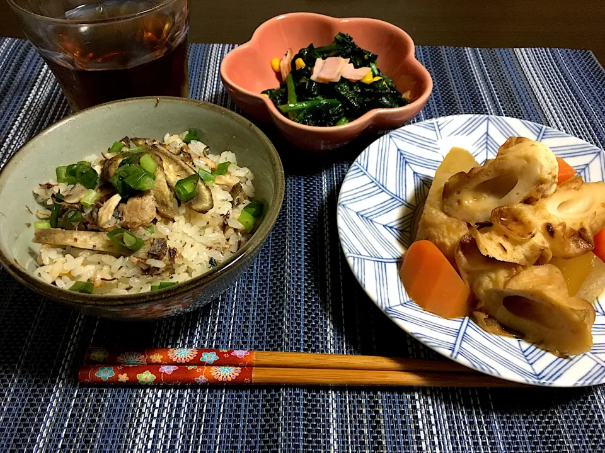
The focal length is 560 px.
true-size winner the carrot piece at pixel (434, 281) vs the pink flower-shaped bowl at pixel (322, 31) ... pink flower-shaped bowl
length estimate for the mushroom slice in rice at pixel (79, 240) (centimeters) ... 4.3
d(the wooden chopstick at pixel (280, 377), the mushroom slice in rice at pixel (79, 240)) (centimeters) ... 10.6
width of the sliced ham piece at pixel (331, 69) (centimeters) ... 1.5
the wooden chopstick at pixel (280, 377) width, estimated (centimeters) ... 0.7
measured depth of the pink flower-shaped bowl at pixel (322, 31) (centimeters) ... 37.6
